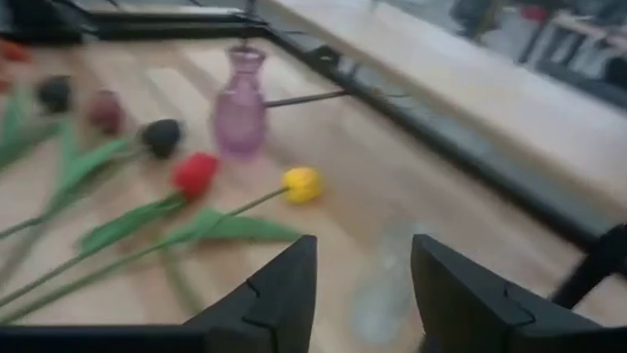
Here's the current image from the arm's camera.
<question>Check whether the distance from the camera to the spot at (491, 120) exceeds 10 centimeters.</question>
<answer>Yes.</answer>
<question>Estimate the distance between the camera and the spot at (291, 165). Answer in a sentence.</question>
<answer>The image puts the spot at (291, 165) at a depth of 42 centimeters.</answer>
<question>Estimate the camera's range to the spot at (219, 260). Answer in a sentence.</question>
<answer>The spot at (219, 260) appears at a camera distance of 30 centimeters.</answer>
